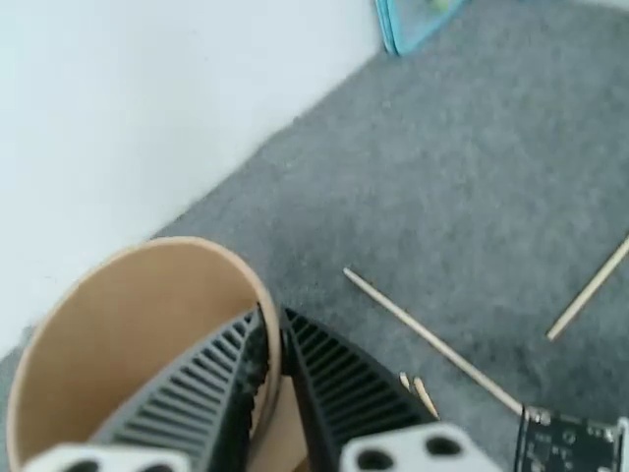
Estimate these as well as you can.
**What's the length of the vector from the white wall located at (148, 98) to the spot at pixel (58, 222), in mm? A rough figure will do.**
137 mm.

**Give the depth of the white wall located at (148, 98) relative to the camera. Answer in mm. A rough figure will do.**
391 mm.

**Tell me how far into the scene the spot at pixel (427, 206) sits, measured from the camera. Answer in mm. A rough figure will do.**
409 mm.

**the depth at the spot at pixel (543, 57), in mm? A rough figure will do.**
467 mm.

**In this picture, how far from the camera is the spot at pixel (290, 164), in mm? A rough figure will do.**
467 mm.

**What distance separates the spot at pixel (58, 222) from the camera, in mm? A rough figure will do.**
399 mm.

